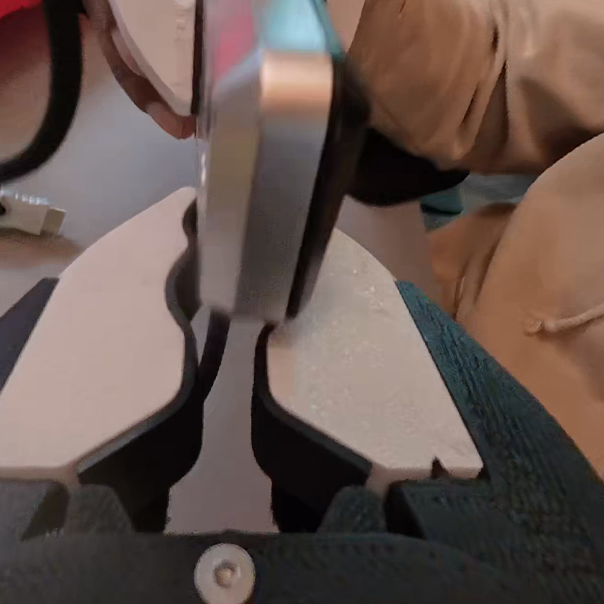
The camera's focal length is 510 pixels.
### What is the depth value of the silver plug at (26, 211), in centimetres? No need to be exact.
24

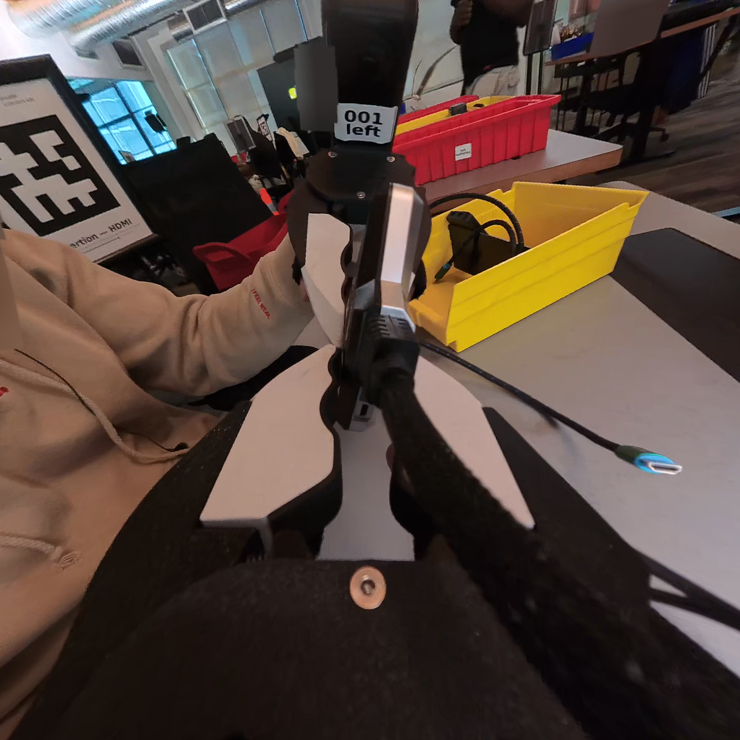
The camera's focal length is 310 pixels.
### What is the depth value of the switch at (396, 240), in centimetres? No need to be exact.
10

